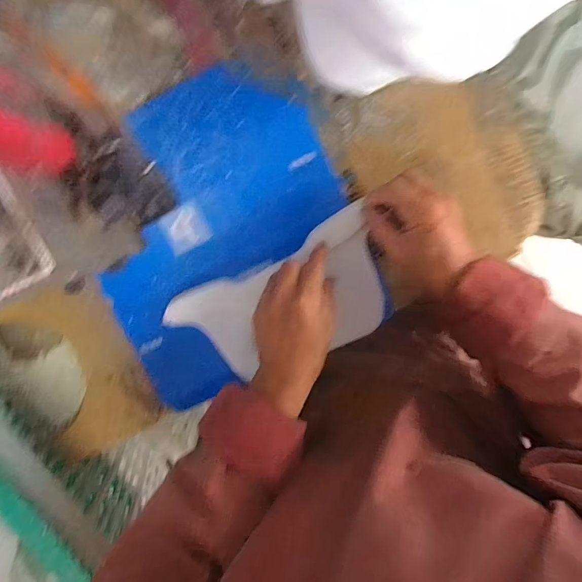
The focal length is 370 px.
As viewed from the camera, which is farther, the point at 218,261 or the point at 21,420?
the point at 21,420

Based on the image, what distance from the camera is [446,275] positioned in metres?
0.328

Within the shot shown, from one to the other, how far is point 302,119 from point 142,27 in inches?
7.57

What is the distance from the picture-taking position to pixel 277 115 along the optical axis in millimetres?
399

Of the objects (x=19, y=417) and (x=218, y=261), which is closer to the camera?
(x=218, y=261)

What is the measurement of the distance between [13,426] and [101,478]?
15.3 centimetres

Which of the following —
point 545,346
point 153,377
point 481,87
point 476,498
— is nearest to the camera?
point 476,498

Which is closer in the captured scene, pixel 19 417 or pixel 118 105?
pixel 118 105

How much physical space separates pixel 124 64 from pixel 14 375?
39.5 centimetres

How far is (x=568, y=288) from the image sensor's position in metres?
1.190

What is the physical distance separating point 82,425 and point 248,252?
308 mm

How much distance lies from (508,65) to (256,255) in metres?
0.507

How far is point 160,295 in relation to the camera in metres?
0.437

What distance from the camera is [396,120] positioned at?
0.396 metres

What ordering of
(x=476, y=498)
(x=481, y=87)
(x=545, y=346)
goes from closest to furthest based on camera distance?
1. (x=476, y=498)
2. (x=545, y=346)
3. (x=481, y=87)

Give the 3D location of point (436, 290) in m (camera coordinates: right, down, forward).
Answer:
(0.132, -0.001, 0.337)

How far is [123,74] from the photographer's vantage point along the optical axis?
39.5 cm

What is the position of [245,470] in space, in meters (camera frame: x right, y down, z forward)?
(-0.040, 0.158, 0.327)

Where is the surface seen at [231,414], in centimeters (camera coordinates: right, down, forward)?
(-5.5, 11.5, 34.7)

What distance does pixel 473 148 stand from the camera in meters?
0.406

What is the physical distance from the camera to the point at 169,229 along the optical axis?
0.419 meters

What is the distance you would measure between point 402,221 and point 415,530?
0.244 m

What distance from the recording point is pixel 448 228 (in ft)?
1.087
